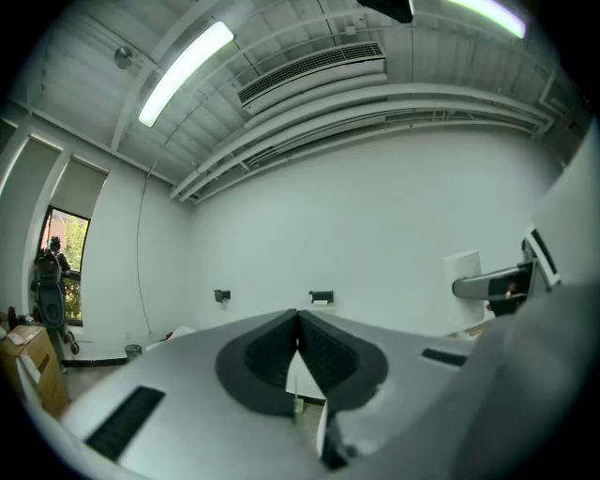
Say which is nearer to the lens: the black paper holder at (321, 297) or pixel (308, 153). -> The black paper holder at (321, 297)
Range to pixel (395, 317)? (in cm) -> 84 cm
Measure the straight-line distance from pixel (234, 273) to the black paper holder at (321, 297). (in cm) -> 99 cm
Could you estimate how far pixel (398, 292) is from the camera? (in cm) -> 87 cm
Could you work out the distance between pixel (318, 182) and pixel (395, 317)? (in cm) -> 133 cm
What's the camera depth reading for pixel (234, 273)? (in cm) -> 147 cm
Camera-to-pixel (259, 254) range? (in cm) -> 139 cm
what is distance of pixel (318, 182) to the camera
(in cm) -> 132 cm
